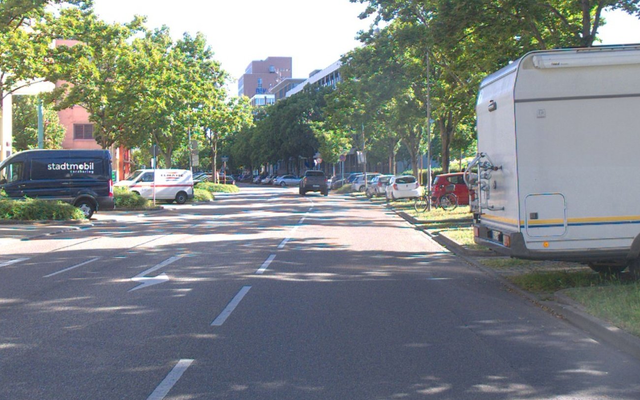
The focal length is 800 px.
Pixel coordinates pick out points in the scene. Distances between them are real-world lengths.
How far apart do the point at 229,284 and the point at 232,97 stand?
6323cm

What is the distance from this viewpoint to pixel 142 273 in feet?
42.1

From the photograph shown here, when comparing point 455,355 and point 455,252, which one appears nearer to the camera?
point 455,355

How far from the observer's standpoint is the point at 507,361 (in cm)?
687

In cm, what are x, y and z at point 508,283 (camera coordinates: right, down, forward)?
(273, 115, 1183)

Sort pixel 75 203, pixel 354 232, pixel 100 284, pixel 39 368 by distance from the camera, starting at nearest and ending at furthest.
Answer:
1. pixel 39 368
2. pixel 100 284
3. pixel 354 232
4. pixel 75 203

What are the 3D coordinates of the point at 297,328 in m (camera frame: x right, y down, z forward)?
(-0.23, 1.22, 8.01)

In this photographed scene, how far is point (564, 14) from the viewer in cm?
1840

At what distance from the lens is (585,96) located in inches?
401

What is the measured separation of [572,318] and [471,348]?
7.13 feet

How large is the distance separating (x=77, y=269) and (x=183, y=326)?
6.49 m

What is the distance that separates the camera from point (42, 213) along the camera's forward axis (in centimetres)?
2639

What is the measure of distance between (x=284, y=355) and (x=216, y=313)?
2.22m

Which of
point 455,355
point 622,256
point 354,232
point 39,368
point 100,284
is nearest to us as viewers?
point 39,368

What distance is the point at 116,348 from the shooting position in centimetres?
705

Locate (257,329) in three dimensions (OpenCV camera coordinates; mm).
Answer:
(-625, 1233, 7971)

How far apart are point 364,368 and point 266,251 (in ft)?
32.3

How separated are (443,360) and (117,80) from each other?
121ft

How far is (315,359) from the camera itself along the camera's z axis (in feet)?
22.1

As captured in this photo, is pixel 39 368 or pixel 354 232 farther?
pixel 354 232

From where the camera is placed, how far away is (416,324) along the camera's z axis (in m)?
8.54

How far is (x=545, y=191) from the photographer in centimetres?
1023

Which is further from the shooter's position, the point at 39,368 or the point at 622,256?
the point at 622,256
